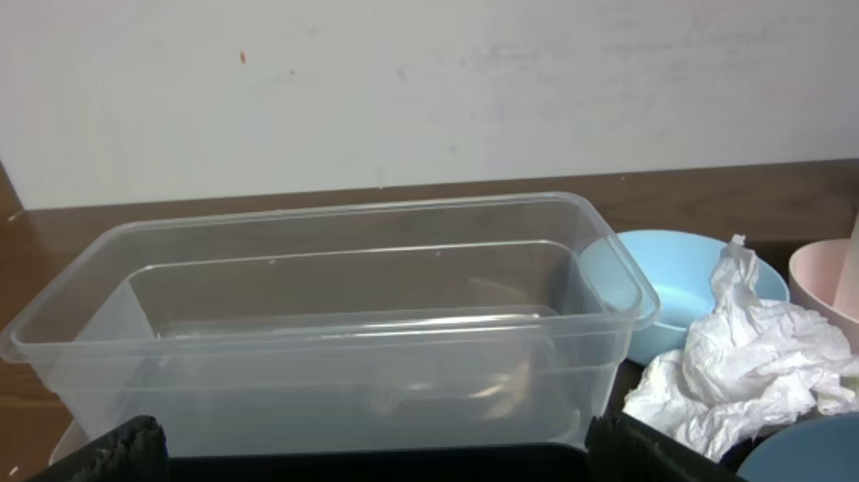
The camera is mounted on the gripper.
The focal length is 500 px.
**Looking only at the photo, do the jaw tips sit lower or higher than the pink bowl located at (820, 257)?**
Lower

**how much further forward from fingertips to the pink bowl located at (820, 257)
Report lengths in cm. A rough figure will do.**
23 cm

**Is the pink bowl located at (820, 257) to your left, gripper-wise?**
No

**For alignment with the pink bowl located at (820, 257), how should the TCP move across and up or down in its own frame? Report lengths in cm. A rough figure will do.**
Right by 30 cm, then down by 7 cm

